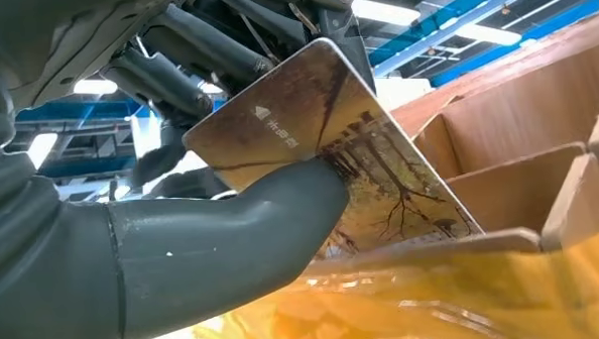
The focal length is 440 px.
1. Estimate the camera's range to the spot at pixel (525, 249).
Estimated at 3.5 inches.
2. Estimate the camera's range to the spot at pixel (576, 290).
Estimated at 3.3 inches.
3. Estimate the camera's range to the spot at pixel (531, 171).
Estimated at 4.7 inches.
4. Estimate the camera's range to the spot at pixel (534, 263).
Estimated at 3.4 inches.
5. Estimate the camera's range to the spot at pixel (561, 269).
Estimated at 3.3 inches.
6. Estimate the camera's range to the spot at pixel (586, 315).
Estimated at 3.2 inches.
